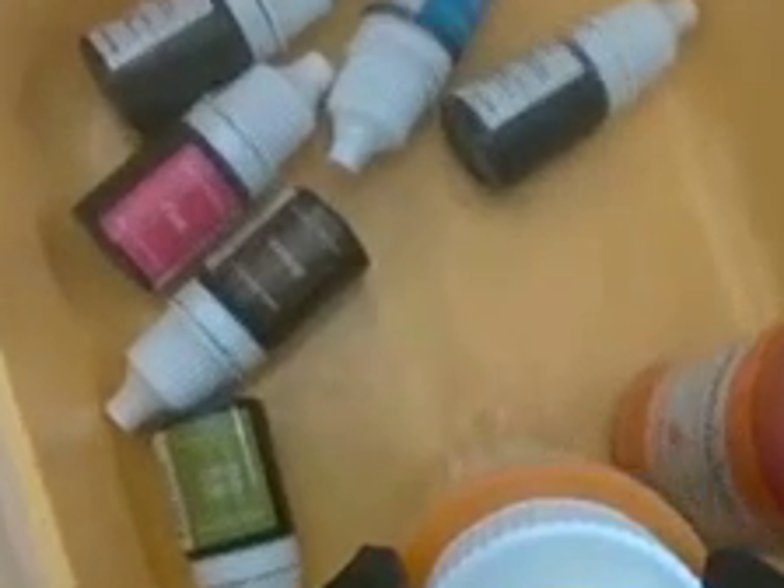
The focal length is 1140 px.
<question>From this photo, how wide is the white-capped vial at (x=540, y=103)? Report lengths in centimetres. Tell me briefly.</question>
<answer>The white-capped vial at (x=540, y=103) is approximately 1.5 cm in width.</answer>
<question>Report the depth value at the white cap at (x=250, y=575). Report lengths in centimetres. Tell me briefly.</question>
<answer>The estimated depth of the white cap at (x=250, y=575) from the camera is 17.9 cm.</answer>
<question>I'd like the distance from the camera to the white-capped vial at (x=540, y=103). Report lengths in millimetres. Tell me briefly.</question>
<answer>The estimated depth of the white-capped vial at (x=540, y=103) from the camera is 191 mm.</answer>
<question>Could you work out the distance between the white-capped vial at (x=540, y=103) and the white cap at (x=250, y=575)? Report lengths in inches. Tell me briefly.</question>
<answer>The distance from the white-capped vial at (x=540, y=103) to the white cap at (x=250, y=575) is 3.6 in.</answer>
